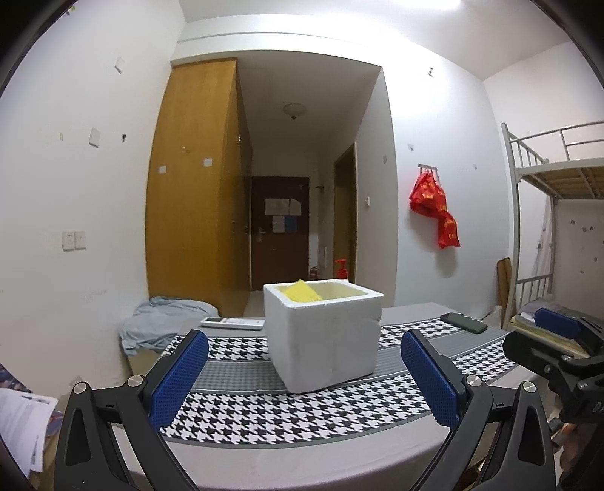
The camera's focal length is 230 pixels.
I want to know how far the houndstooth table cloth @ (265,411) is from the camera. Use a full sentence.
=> In camera coordinates, the houndstooth table cloth @ (265,411) has a depth of 11.9 inches.
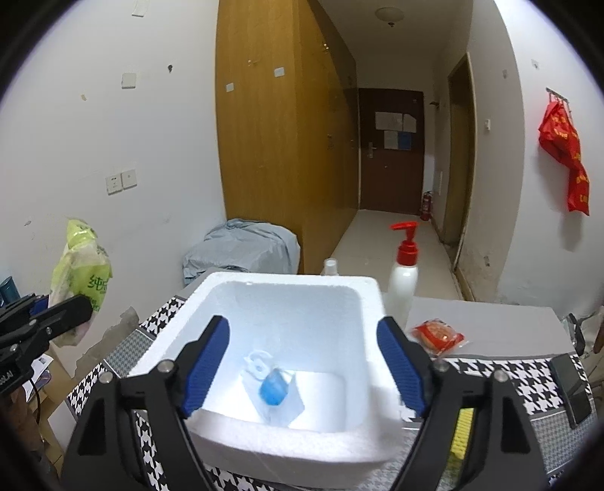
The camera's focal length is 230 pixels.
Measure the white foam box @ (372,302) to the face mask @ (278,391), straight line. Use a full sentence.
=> The distance separating the white foam box @ (372,302) and the face mask @ (278,391) is roughly 5.3 inches.
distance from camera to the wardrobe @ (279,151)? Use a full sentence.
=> The wardrobe @ (279,151) lies at roughly 50.1 inches from the camera.
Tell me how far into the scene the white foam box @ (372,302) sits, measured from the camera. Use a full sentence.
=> Seen from the camera, the white foam box @ (372,302) lies at a depth of 7.4 inches.
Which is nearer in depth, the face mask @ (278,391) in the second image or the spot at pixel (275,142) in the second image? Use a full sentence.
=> Between the spot at pixel (275,142) in the second image and the face mask @ (278,391) in the second image, the nearer to the camera turns out to be the face mask @ (278,391) in the second image.
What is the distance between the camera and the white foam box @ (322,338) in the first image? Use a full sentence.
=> Relative to the camera, the white foam box @ (322,338) in the first image sits at a depth of 13.8 inches.
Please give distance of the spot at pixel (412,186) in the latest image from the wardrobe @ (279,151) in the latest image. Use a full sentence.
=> The distance from the spot at pixel (412,186) in the latest image to the wardrobe @ (279,151) in the latest image is 110.4 inches.
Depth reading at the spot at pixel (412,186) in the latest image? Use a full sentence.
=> The picture puts the spot at pixel (412,186) in the latest image at a depth of 129.2 inches.
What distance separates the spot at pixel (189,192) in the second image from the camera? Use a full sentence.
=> As far as I can tell, the spot at pixel (189,192) in the second image is 49.1 inches from the camera.
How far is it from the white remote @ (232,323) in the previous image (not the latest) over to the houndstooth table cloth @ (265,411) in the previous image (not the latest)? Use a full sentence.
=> Measured point to point, the white remote @ (232,323) in the previous image (not the latest) and the houndstooth table cloth @ (265,411) in the previous image (not the latest) are 14.5 inches apart.
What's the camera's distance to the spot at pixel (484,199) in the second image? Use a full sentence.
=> The spot at pixel (484,199) in the second image has a depth from the camera of 49.2 inches.
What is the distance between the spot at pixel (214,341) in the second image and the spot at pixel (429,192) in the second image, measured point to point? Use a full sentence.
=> The distance separating the spot at pixel (214,341) in the second image and the spot at pixel (429,192) in the second image is roughly 150.5 inches.
